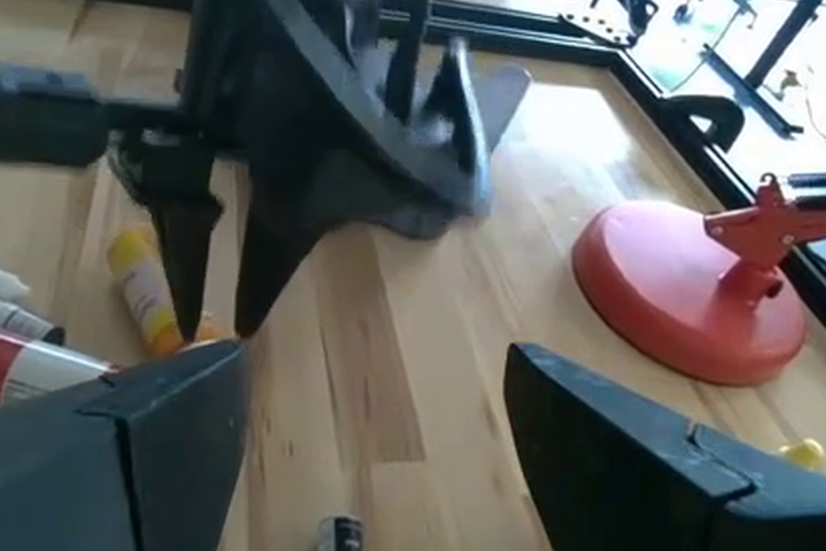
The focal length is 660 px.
Q1. As the wrist camera sees it, which direction, right or left, takes the gripper away from contact with the yellow cap at (x=808, y=449)?
A1. Left.

Q2. From the camera's view, which side of the gripper, right or left, is the same side the yellow cap at (x=808, y=449) is on?
A2. Right.

